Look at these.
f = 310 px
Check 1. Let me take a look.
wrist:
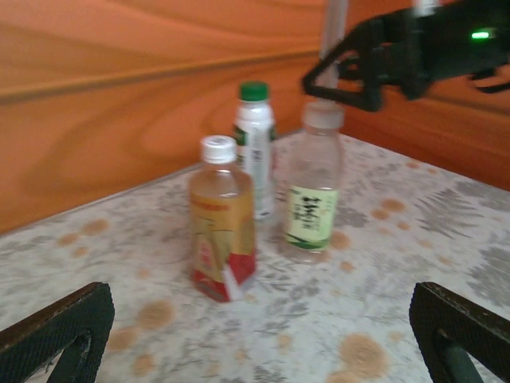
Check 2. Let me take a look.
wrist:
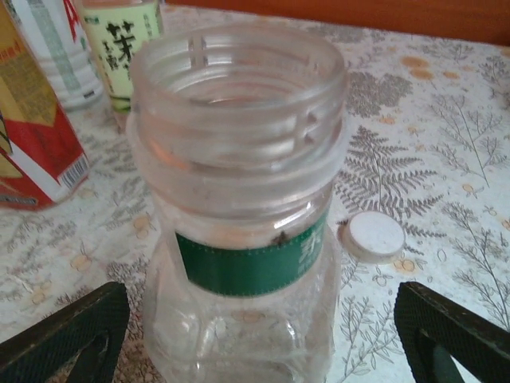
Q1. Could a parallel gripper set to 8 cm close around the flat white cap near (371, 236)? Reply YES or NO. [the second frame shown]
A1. YES

